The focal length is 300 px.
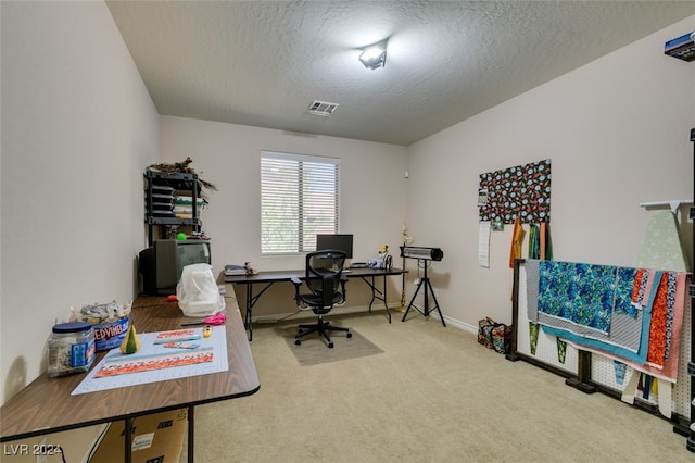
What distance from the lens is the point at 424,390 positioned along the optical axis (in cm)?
241

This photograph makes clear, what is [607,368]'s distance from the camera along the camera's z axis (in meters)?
2.35

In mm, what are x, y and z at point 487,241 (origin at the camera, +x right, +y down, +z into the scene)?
(1633, 121, 3562)

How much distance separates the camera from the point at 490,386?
247cm

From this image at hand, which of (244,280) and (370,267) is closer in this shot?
(244,280)

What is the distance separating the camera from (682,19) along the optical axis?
2018 mm

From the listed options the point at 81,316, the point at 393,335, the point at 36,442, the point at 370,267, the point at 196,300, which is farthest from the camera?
the point at 370,267

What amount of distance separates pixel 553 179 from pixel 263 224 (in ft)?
11.3

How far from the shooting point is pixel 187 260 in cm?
261

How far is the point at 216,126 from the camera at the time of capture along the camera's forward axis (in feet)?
13.0

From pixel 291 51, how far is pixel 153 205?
1.84 m

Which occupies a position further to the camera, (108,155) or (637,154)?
(637,154)

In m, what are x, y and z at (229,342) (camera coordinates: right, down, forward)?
(-0.54, 0.51, 1.38)

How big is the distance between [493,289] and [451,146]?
1.95m

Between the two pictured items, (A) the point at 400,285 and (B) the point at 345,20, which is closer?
(B) the point at 345,20

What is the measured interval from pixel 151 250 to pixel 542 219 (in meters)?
3.49

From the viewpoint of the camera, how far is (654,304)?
2051mm

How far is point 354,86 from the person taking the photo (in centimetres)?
297

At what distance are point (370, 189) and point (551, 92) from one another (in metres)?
2.61

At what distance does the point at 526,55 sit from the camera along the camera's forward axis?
2.43 metres

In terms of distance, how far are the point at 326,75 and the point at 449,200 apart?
2344mm

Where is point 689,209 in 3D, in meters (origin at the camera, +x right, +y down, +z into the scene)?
(2.28, -0.15, 2.03)

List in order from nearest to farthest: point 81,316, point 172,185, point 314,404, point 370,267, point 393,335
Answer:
point 81,316, point 314,404, point 172,185, point 393,335, point 370,267
